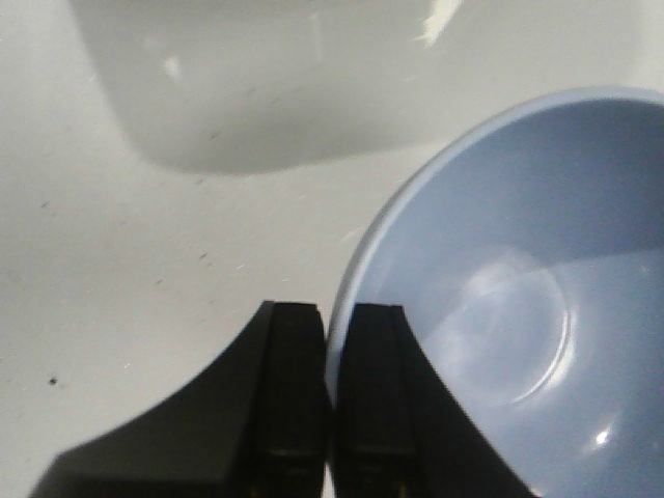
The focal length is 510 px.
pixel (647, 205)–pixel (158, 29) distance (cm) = 23
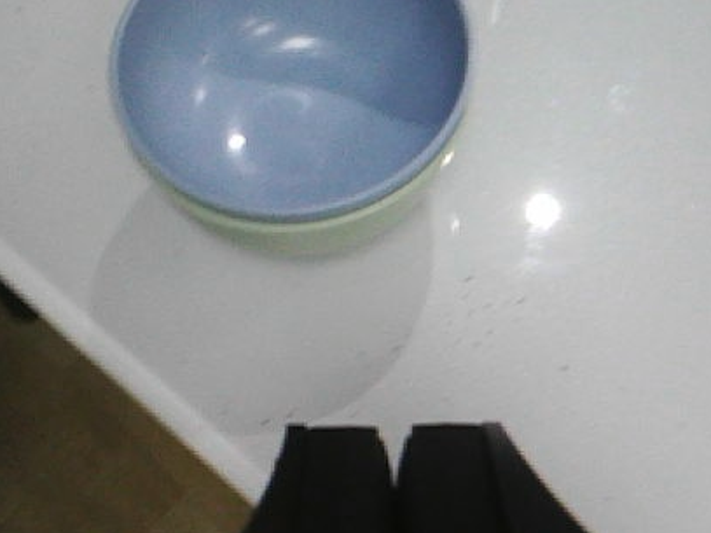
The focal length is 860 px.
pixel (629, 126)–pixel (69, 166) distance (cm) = 25
